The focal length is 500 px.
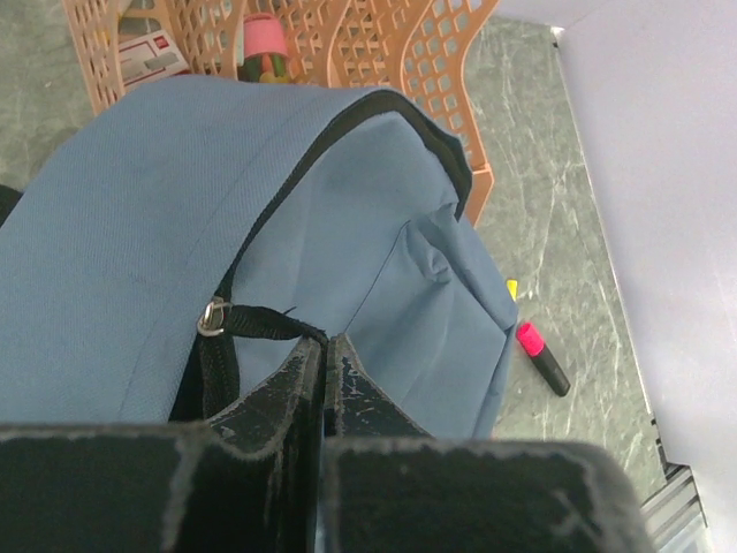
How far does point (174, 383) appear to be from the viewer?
14.2 cm

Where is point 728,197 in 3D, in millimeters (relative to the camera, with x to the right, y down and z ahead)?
(474, -104, 669)

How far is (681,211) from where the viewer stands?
0.718 m

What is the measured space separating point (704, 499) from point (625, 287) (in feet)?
1.101

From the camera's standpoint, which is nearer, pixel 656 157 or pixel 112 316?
pixel 112 316

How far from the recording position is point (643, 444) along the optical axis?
717mm

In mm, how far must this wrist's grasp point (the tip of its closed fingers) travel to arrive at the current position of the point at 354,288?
151

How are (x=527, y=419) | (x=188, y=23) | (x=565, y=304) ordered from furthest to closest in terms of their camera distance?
(x=565, y=304), (x=527, y=419), (x=188, y=23)

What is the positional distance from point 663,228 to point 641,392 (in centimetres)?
24.2

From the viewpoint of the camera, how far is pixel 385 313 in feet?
1.066

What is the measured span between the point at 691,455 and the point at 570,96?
57.4 centimetres

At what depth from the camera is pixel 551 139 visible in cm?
72.1

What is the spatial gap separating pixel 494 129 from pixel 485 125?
0.66 inches

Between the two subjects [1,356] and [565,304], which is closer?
[1,356]

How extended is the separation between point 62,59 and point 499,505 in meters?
0.464

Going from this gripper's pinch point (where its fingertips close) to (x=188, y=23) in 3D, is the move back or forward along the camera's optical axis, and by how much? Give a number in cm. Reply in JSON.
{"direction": "forward", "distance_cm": 25.2}

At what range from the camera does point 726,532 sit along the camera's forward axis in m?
0.742

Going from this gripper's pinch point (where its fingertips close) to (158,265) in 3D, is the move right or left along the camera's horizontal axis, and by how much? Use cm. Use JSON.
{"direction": "left", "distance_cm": 5.2}

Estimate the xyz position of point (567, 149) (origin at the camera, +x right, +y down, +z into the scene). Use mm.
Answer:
(290, -187, 739)

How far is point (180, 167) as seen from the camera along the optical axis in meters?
0.158

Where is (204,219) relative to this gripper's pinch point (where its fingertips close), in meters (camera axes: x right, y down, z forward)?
(-0.039, -0.036, 0.003)

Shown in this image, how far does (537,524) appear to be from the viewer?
0.031 m

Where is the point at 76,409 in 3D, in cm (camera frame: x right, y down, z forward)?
(-8.5, 3.9, 13.9)

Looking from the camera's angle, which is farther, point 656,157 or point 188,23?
point 656,157

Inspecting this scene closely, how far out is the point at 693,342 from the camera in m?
0.732

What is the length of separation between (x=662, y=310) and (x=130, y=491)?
860 mm

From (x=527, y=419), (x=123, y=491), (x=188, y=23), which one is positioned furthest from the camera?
(x=527, y=419)
